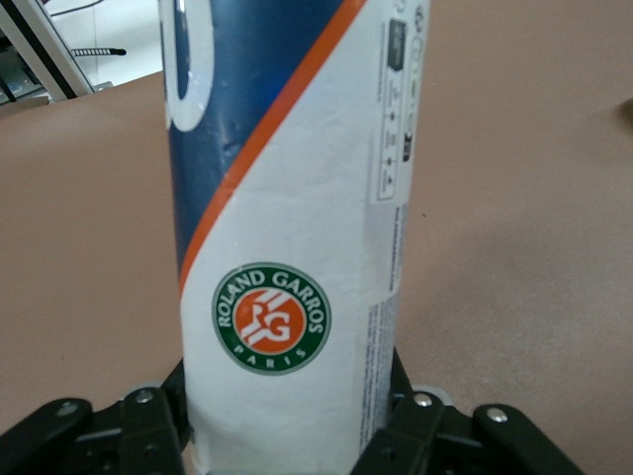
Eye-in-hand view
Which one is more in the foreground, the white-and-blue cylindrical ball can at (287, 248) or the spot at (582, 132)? The white-and-blue cylindrical ball can at (287, 248)
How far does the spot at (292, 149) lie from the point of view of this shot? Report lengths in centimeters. Approximately 8.2 cm
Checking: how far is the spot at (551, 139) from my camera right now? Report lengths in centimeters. Approximately 32.9 cm
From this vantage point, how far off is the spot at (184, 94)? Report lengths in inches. Approximately 3.3 in
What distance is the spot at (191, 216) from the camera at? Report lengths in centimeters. Approximately 9.1 cm
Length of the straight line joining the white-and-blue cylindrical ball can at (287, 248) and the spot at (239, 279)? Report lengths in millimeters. Approximately 14 mm
